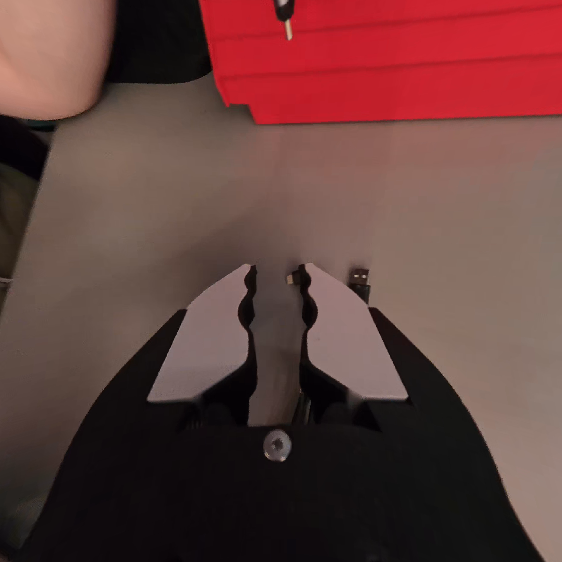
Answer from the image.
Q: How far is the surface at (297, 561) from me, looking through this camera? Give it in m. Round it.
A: 0.04 m.
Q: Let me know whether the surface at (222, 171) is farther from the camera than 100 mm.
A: Yes.
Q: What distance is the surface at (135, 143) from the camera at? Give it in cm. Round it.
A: 25 cm.
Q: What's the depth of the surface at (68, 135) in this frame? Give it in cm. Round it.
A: 26 cm.
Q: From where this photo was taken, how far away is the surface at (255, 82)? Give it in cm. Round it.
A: 18 cm.
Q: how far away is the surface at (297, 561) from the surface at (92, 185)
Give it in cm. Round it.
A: 32 cm.
